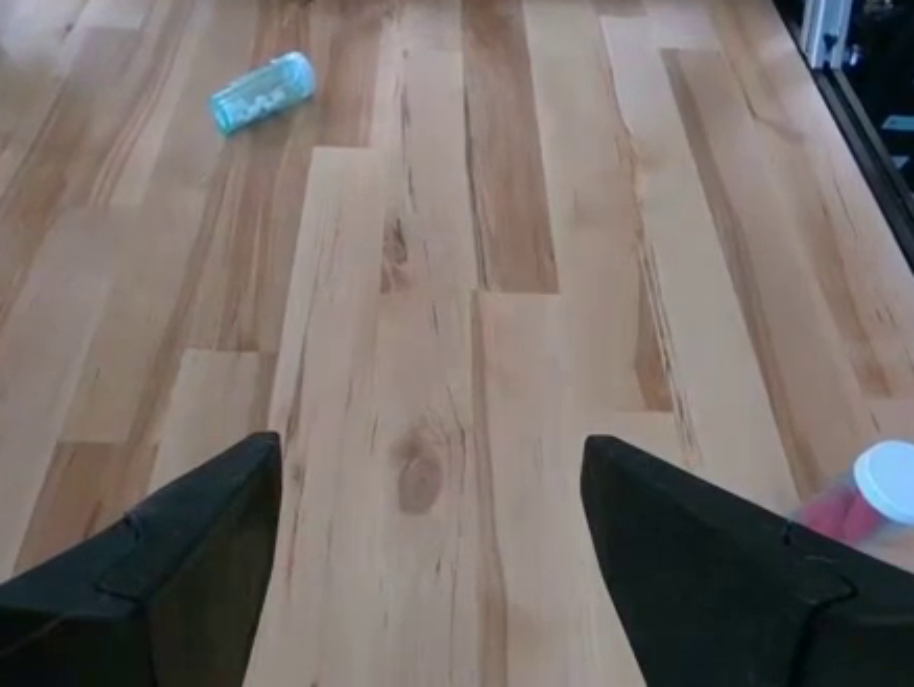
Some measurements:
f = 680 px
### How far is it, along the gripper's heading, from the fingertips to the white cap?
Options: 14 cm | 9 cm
9 cm

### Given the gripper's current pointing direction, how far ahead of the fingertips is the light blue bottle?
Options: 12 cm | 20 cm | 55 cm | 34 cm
34 cm

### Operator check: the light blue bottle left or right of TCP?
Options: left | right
left

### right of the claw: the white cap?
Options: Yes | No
Yes

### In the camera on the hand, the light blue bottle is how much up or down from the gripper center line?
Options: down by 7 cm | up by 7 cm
up by 7 cm

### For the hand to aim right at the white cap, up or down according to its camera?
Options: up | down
down

